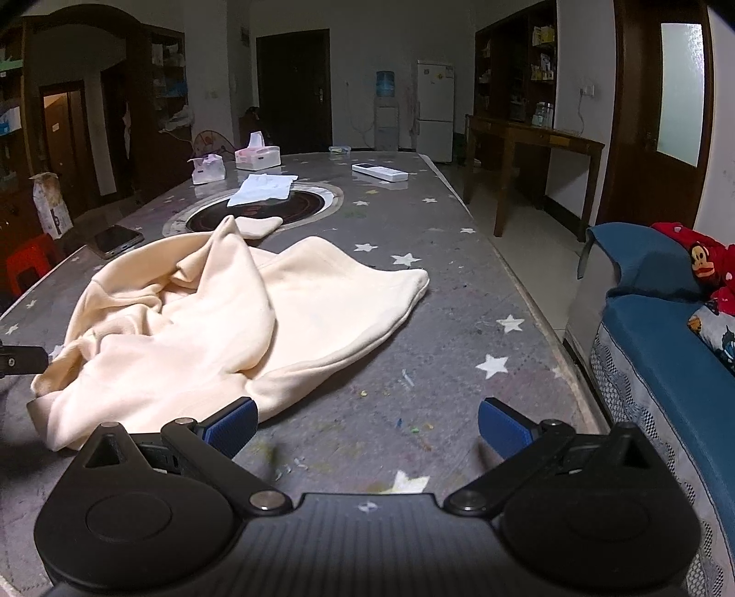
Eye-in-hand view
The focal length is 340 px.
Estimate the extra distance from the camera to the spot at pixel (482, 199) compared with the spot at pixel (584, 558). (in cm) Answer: 283.0 cm more distance.
